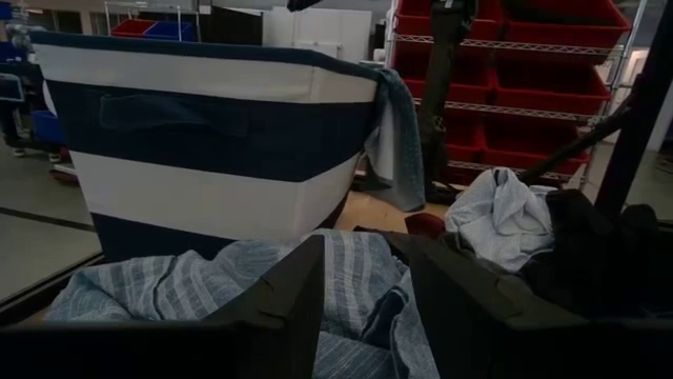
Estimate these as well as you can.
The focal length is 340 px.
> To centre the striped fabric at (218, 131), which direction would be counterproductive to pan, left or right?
right
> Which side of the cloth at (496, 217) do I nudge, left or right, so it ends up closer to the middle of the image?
right
